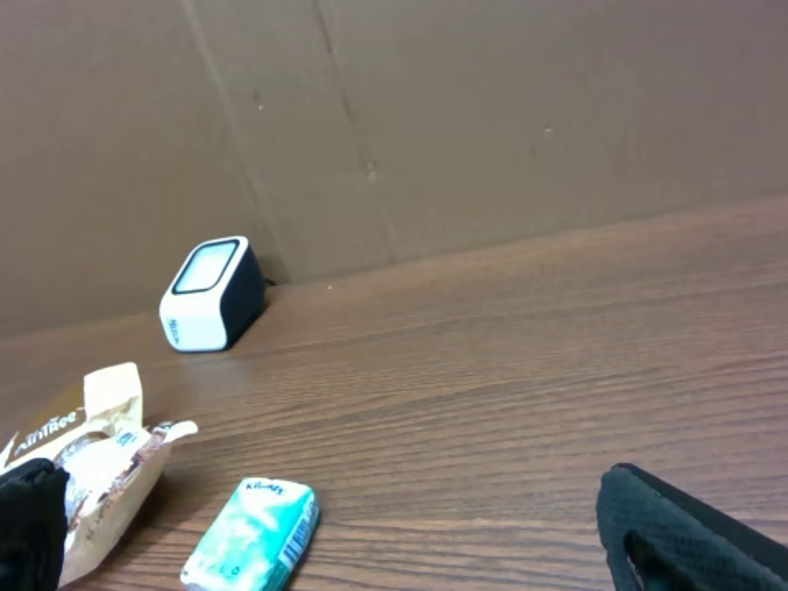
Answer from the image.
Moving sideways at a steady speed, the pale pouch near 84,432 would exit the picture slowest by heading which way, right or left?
Right.
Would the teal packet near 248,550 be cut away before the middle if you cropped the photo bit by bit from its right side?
No.
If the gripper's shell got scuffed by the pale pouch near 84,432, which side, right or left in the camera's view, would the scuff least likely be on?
Right.
